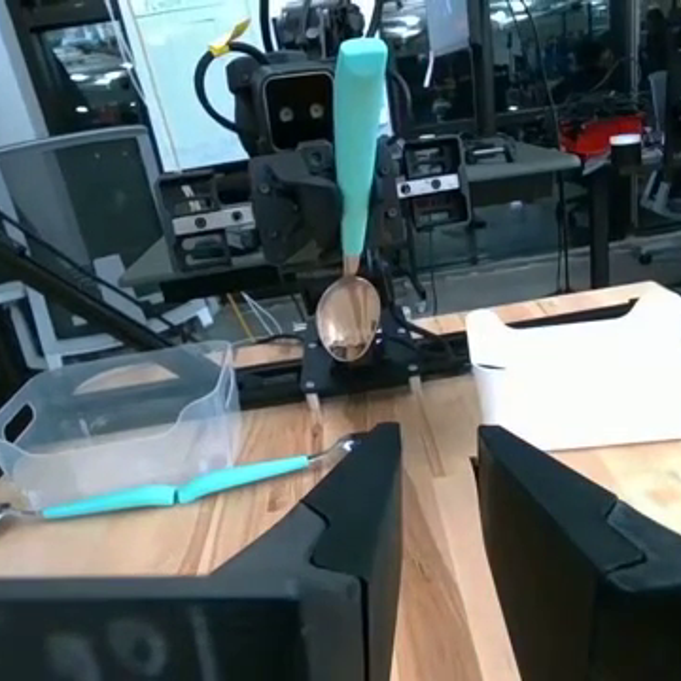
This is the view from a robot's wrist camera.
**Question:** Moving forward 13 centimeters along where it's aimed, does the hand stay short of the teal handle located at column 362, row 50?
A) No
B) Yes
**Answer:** B

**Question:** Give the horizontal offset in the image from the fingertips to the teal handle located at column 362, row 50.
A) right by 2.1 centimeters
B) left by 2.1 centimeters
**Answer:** B

